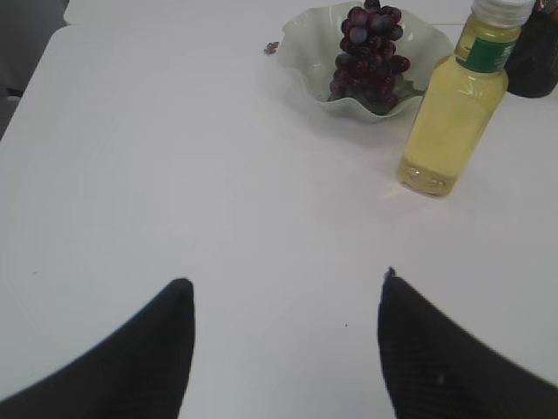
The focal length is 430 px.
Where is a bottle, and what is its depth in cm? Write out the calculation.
Pixel: (467, 87)
Edge pixels: (431, 77), (498, 105)
Size in the image = sqrt((498 - 431)^2 + (105 - 77)^2) = 73 px
Physical size: about 5.7 cm
Depth = focal length * physical size / size in the image = 430 * 5.7 / 73 = 33.6 cm
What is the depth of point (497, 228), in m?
0.425
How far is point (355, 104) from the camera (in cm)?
45.9
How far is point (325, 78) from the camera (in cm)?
54.9
